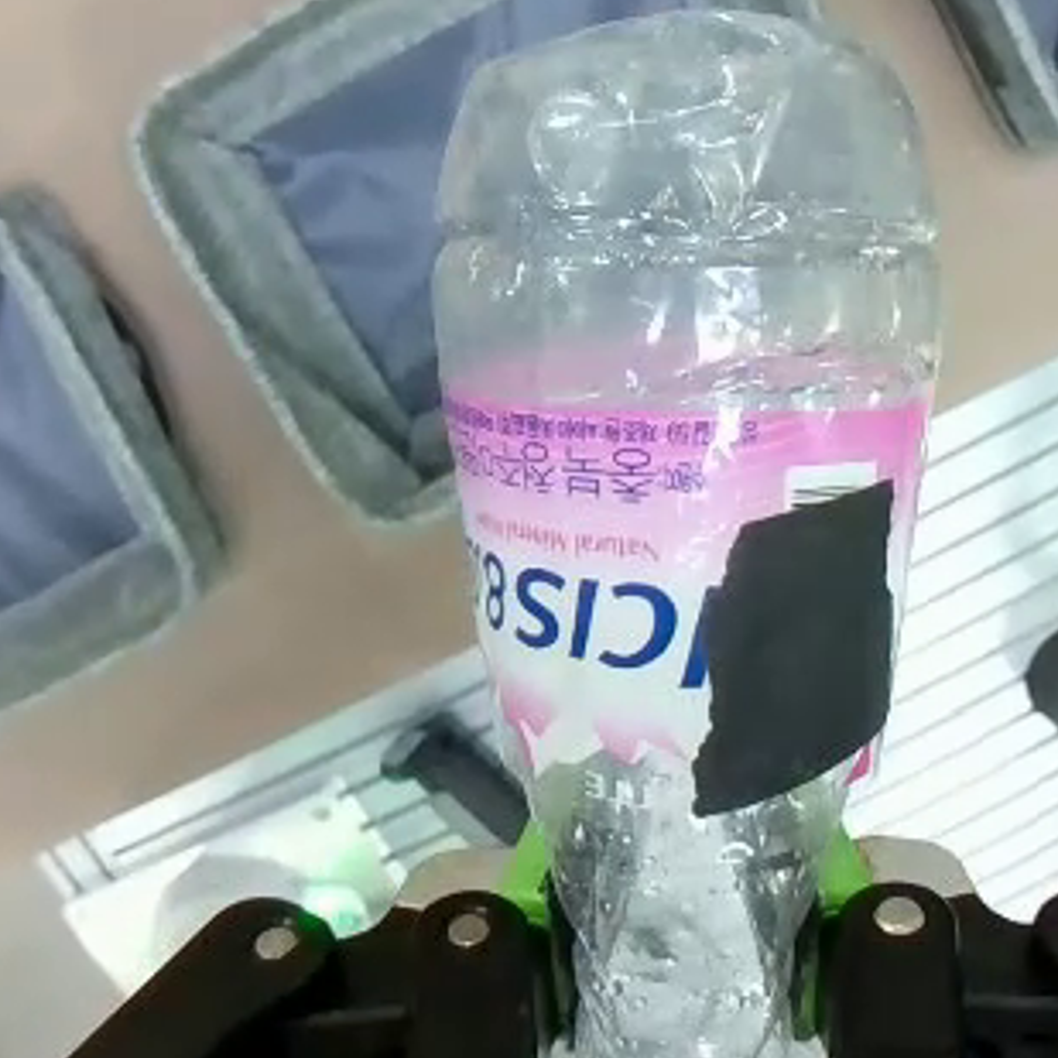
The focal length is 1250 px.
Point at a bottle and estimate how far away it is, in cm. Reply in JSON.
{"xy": [686, 299], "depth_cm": 9.6}
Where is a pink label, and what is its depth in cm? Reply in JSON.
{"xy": [604, 522], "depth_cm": 10.1}
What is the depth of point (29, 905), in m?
1.666
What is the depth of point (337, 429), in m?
0.553
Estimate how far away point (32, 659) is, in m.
0.603
